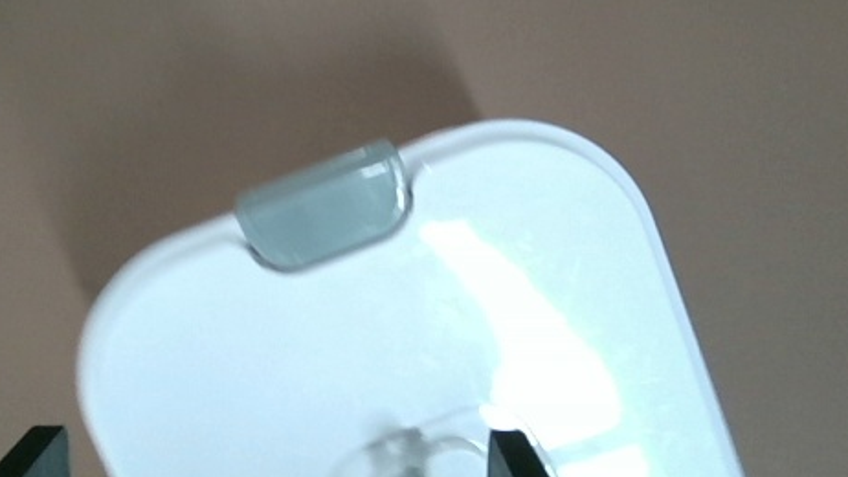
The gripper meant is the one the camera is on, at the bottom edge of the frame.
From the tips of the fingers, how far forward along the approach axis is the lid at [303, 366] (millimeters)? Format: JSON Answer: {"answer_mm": 116}
